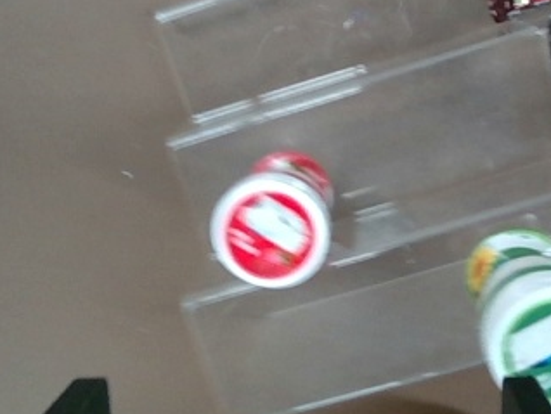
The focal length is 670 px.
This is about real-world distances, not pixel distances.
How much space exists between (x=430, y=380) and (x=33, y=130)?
35.5 centimetres

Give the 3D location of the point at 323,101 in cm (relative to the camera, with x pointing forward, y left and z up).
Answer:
(47.5, -3.5, 7.6)

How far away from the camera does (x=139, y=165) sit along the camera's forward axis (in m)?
0.508

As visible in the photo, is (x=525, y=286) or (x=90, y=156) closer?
(x=525, y=286)

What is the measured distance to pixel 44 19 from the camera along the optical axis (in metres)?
0.489

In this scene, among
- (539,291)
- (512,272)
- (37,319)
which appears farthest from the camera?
(37,319)

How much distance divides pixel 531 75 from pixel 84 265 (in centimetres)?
36.3

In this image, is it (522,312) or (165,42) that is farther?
(165,42)

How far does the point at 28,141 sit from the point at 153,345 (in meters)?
0.183

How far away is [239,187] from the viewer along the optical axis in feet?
1.069

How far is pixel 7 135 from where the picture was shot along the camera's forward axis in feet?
1.693

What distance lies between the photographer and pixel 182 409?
1.825 ft

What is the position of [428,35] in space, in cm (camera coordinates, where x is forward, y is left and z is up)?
(45.3, -10.7, 12.0)

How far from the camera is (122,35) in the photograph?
484mm

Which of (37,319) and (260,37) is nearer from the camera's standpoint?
(260,37)

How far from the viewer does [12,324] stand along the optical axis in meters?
0.557

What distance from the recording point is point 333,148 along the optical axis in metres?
0.483

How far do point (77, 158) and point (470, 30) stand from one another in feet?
0.991

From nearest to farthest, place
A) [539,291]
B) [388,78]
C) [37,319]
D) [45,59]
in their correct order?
[539,291] → [388,78] → [45,59] → [37,319]

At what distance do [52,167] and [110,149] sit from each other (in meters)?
0.046

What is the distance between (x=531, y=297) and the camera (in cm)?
26.0

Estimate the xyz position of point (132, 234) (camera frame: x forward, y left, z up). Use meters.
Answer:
(0.523, 0.107, -0.020)

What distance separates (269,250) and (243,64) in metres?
0.194
